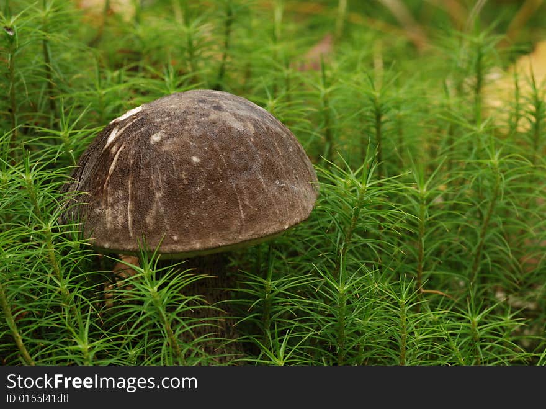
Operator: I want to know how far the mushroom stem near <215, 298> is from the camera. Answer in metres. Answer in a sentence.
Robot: In camera coordinates, the mushroom stem near <215, 298> has a depth of 0.259 m.
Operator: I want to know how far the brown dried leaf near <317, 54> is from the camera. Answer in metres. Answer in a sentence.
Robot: In camera coordinates, the brown dried leaf near <317, 54> has a depth of 0.409 m.
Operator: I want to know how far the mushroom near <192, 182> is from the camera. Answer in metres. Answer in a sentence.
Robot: In camera coordinates, the mushroom near <192, 182> has a depth of 0.232 m.
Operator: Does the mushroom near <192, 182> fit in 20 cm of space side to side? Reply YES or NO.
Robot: YES.
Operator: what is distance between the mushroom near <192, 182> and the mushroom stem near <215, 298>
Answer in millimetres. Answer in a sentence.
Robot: The vector from the mushroom near <192, 182> to the mushroom stem near <215, 298> has a length of 43 mm.
